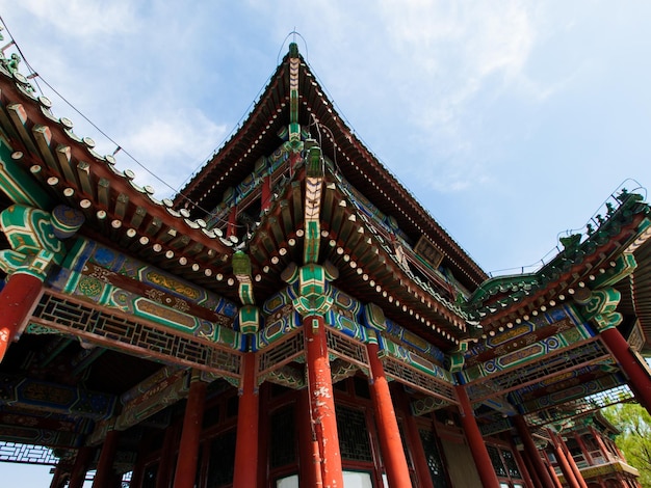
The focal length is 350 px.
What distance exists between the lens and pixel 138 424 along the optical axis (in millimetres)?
9125

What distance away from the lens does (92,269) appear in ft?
16.5

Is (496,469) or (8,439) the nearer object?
(8,439)

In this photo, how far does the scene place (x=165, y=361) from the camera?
5.74m

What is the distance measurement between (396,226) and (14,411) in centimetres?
1224

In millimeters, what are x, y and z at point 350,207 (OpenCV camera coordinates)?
(388, -562, 5297)

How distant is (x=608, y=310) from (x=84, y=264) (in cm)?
995

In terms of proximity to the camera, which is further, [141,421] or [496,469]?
[496,469]

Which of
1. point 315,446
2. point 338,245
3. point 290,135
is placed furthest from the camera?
point 290,135

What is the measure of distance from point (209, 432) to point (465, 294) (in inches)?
515

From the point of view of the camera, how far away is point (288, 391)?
7023 millimetres

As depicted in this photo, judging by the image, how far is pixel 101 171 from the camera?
4.27 meters

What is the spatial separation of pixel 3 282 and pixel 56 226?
1.03 metres

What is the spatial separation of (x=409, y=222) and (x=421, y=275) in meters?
2.14

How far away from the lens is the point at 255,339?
249 inches

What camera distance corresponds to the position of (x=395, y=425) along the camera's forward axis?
225 inches

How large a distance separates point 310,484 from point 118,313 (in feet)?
13.5

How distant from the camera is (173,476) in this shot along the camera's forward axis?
26.4 feet

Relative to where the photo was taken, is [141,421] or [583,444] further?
[583,444]

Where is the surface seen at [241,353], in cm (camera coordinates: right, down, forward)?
(-149, 195, 619)

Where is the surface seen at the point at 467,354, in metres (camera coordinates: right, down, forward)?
(3.74, 2.92, 9.16)

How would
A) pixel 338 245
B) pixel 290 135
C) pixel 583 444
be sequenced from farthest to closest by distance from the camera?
pixel 583 444 → pixel 290 135 → pixel 338 245

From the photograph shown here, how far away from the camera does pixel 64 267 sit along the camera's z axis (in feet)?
15.5
